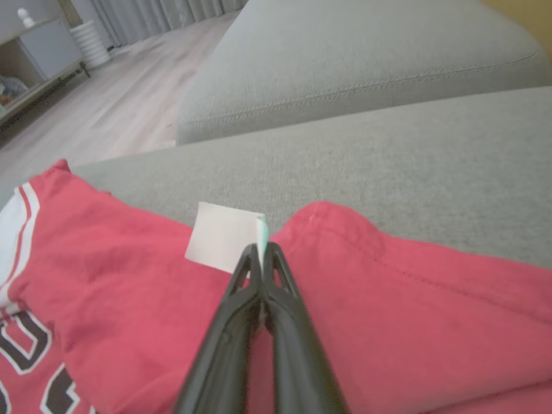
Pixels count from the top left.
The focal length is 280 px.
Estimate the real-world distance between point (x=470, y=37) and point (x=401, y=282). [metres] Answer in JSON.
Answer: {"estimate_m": 0.44}
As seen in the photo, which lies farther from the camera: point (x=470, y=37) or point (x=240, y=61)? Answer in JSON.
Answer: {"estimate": "point (x=240, y=61)"}
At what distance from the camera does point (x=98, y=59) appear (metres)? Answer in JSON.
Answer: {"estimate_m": 2.68}
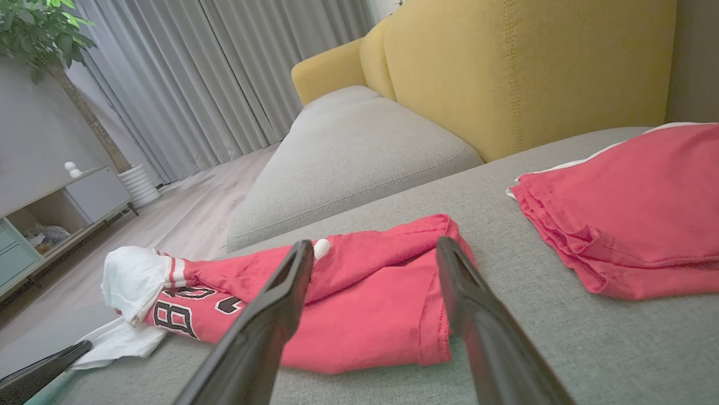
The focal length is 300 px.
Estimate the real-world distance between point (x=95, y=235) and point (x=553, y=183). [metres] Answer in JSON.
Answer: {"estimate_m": 3.41}
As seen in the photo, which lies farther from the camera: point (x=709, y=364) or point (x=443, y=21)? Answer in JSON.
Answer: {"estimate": "point (x=443, y=21)"}
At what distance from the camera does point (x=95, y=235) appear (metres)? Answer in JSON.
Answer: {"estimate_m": 2.63}
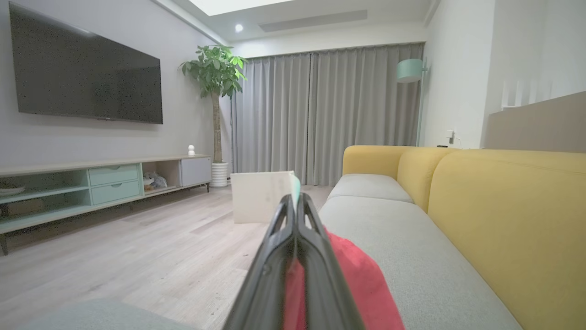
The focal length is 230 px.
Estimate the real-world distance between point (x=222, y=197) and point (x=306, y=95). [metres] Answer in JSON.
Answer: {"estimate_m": 2.02}
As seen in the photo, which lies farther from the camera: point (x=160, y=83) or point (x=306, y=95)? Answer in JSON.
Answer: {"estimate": "point (x=306, y=95)"}
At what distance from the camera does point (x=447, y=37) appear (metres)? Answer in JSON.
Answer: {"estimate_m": 2.10}
